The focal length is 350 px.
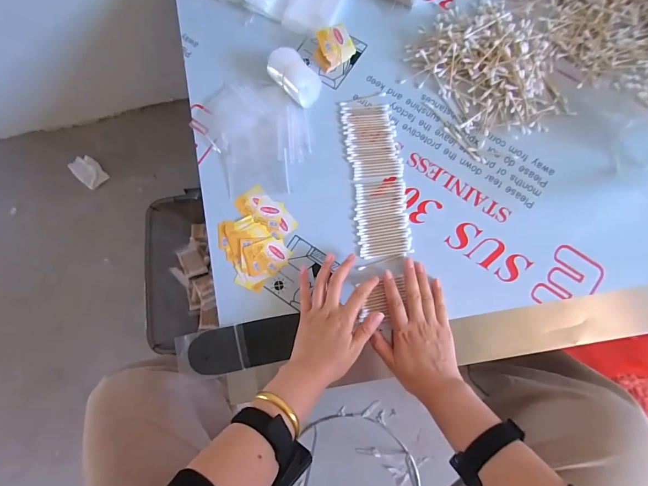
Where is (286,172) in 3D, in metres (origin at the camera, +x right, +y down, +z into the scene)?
(-0.056, -0.106, 0.523)

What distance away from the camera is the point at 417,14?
0.546 metres

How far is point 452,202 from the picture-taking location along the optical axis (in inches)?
19.67

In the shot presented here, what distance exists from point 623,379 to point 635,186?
482 mm

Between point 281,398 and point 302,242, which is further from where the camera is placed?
point 302,242

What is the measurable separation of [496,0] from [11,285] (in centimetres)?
149.5

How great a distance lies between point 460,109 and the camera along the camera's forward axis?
51.6cm

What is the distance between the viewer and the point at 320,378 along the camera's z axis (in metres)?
0.412

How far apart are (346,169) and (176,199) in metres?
0.511

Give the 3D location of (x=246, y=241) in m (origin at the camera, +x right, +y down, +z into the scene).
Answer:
(-0.114, -0.003, 0.510)

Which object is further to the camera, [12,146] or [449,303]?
[12,146]

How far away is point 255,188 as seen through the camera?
1.727 feet

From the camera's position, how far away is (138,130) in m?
1.087

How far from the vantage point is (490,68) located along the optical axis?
48.5cm

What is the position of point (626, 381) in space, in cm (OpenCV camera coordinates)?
(63.0, 28.7, 71.0)

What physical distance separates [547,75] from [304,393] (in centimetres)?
55.8

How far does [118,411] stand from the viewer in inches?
18.78

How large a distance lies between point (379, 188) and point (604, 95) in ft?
1.120

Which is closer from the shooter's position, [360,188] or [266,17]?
[360,188]

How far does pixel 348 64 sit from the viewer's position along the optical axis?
549 mm

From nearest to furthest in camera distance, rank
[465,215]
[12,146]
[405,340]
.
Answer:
[405,340], [465,215], [12,146]

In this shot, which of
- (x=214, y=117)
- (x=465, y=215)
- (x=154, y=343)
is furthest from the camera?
(x=154, y=343)

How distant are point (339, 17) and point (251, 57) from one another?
155 millimetres
